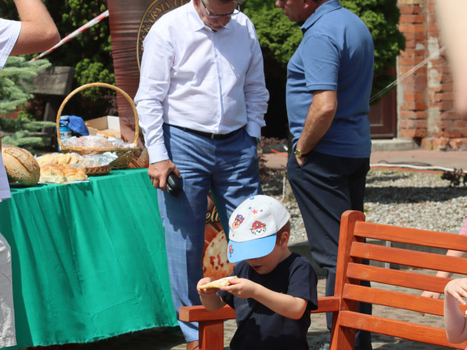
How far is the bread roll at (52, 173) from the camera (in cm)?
996.6
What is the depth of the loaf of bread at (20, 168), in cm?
950.9
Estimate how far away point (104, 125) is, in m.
13.31
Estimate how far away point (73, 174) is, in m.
10.07
